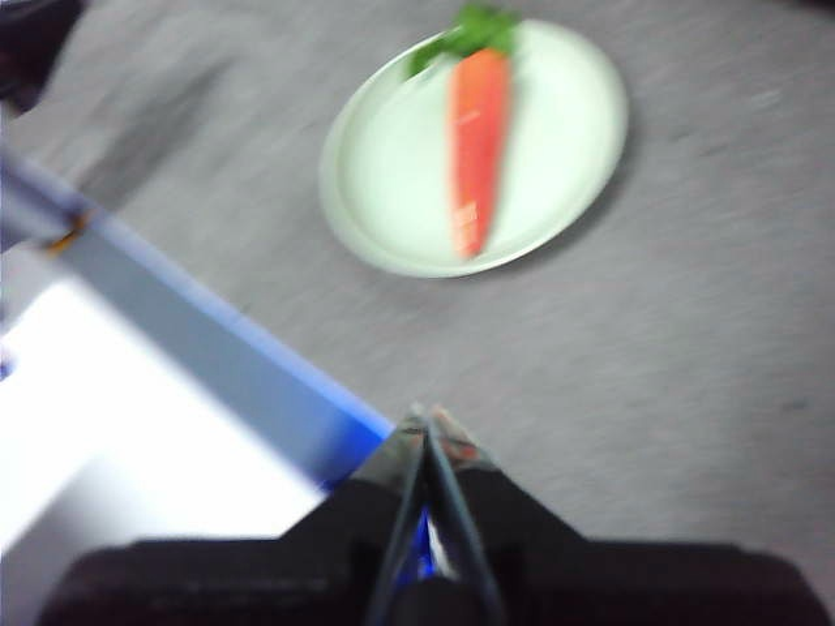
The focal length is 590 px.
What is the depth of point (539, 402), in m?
0.341
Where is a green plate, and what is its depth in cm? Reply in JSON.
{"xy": [384, 175], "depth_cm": 43.4}
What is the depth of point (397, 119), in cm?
45.1
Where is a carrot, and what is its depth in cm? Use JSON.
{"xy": [479, 97], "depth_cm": 38.9}
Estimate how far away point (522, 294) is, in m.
0.370
